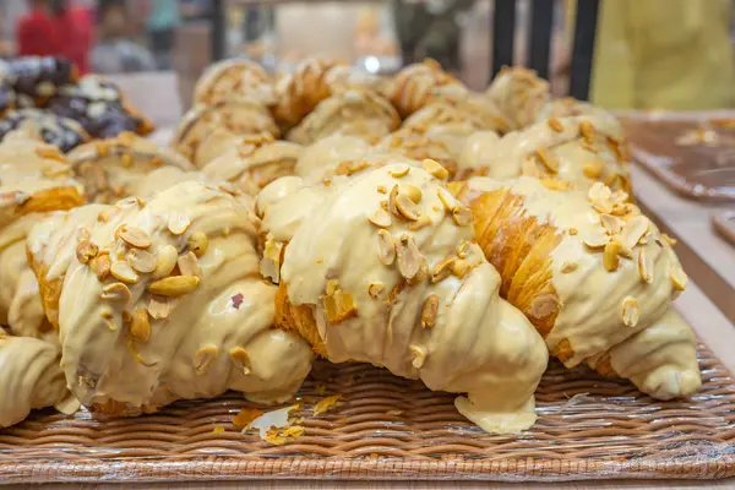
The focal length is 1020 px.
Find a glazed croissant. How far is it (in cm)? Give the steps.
Location: (403, 289)
Edges: (273, 184), (533, 397)
Size in pixels = sqrt((533 - 273)^2 + (397 - 184)^2) = 336 px
True size: about 12.5 cm
Depth = focal length * true size / size in pixels = 1020 * 12.5 / 336 = 37.9 cm
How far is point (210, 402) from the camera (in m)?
0.424
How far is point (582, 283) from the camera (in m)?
0.393
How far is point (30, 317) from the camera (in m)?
0.431
